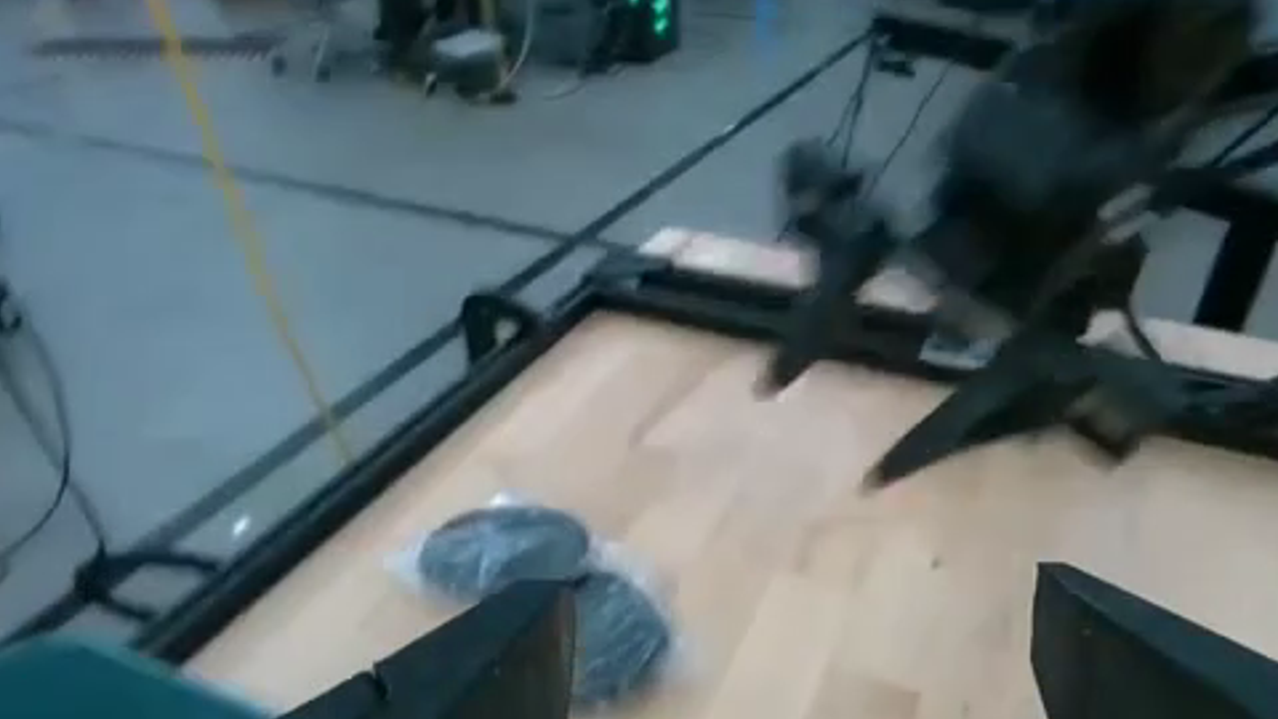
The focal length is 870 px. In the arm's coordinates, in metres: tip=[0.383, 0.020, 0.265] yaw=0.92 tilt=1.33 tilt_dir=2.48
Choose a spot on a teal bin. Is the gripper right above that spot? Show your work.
Teal bin: at (59, 704)
Spot straight below the gripper: below the image
Error right in the image ~ -0.277 m
Error up in the image ~ 0.152 m
Image right, in the arm's axes = (cos(yaw), sin(yaw)) = (cos(0.92), sin(0.92)) = (0.606, 0.796)
Image up, in the arm's axes = (-sin(yaw), cos(yaw)) = (-0.796, 0.606)
Move = error right * image right + error up * image up = -0.277 * (0.606, 0.796) + 0.152 * (-0.796, 0.606) = (-0.289, -0.128) m
Target = tip + move = (0.383, 0.020) + (-0.289, -0.128) = (0.094, -0.108) m
Length of the move = sqrt((-0.289)**2 + (-0.128)**2) = 0.316 m
Lined up (within 0.02 m)? 0.316 >= 0.02, so no
